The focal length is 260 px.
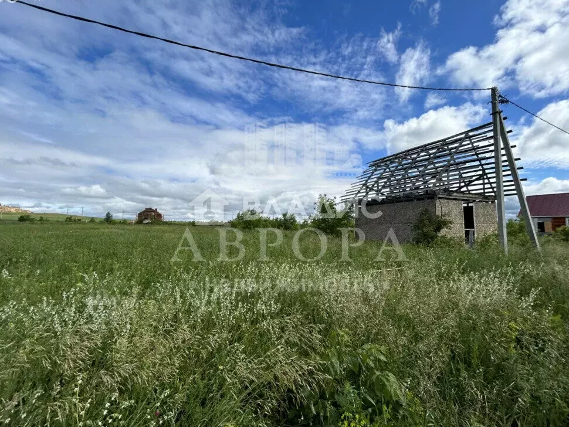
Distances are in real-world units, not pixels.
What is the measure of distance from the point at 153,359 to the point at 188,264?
166 inches

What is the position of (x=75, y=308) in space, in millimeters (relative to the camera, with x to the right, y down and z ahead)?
(-2417, 1108, 3084)

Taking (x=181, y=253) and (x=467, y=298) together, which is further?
(x=181, y=253)

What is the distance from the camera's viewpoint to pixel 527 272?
18.9 ft

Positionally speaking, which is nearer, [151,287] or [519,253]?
[151,287]

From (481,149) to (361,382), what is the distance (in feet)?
44.8

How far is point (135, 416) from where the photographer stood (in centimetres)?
182

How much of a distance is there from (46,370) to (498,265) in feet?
28.3

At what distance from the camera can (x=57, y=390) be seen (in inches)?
71.1

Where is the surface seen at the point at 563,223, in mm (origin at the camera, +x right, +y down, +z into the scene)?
(30623, 1160, 28837)

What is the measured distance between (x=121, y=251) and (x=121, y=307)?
5.87 meters

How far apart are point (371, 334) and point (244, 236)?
13526mm

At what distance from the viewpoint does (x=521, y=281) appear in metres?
5.35

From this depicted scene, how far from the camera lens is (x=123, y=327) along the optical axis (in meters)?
2.53

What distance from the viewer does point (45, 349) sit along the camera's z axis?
6.91 feet

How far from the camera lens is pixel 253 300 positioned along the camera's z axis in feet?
12.0

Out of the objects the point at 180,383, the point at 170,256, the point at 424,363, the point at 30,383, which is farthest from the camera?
the point at 170,256

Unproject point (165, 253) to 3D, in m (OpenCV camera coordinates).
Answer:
(-3.51, 1.19, 7.79)

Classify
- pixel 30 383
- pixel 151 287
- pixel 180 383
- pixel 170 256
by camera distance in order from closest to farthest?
pixel 30 383, pixel 180 383, pixel 151 287, pixel 170 256

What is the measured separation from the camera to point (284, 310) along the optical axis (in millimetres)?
3751

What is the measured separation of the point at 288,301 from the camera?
3959 mm

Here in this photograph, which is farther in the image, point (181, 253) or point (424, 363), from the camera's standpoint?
point (181, 253)

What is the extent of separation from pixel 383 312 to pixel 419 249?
7.26 metres
